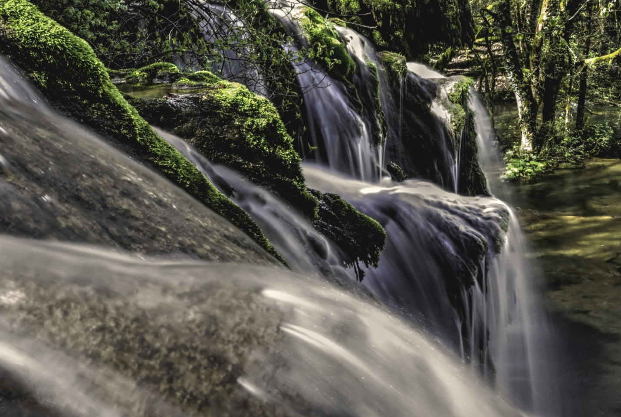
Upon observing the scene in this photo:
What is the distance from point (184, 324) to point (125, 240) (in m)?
0.61

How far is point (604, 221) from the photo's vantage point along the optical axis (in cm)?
1295

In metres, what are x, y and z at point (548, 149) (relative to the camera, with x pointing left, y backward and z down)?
(-7.39, -17.53, -1.86)

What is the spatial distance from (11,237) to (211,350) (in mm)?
829

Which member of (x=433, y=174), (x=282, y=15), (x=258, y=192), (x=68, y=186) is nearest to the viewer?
(x=68, y=186)

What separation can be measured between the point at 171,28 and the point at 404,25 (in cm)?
707

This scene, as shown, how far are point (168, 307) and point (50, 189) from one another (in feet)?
2.61

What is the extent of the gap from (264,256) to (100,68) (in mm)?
1634

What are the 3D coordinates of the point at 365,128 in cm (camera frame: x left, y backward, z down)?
(-77, -788, -114)

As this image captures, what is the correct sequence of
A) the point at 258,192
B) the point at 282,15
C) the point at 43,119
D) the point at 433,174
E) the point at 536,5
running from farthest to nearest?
the point at 536,5, the point at 433,174, the point at 282,15, the point at 258,192, the point at 43,119

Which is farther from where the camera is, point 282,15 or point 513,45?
point 513,45

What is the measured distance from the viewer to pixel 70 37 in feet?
10.9

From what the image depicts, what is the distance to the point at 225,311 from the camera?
1.90m

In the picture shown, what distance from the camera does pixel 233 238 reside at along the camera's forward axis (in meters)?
2.81

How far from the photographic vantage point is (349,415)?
1.83 m

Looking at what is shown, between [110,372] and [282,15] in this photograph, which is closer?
[110,372]

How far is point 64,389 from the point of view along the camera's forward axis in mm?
1557

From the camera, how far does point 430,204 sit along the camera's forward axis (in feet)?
21.5

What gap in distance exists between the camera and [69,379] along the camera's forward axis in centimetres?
157

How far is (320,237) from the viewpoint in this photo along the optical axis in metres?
3.99

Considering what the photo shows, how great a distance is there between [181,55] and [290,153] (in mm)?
2791

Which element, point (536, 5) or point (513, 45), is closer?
point (513, 45)

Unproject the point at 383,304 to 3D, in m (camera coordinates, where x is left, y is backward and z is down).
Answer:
(-0.55, -4.24, 0.72)
